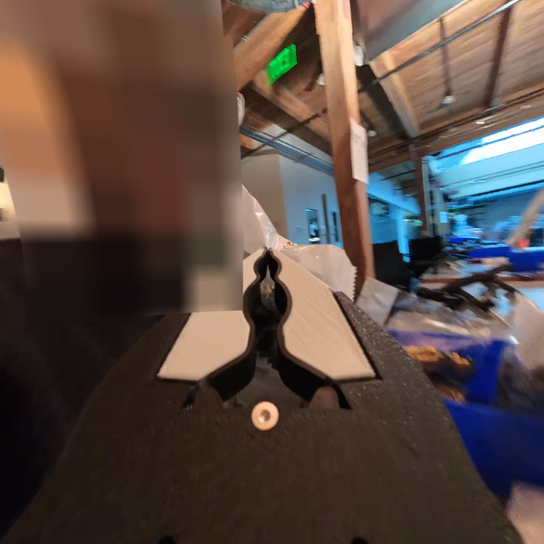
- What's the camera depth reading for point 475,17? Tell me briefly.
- Roughly 263.2 centimetres.
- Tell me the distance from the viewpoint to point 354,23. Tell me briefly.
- 192.5 centimetres.
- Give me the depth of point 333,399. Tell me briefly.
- Close to 5.9 centimetres.
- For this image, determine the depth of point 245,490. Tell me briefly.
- Roughly 4.2 centimetres.
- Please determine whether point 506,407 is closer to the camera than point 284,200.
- yes
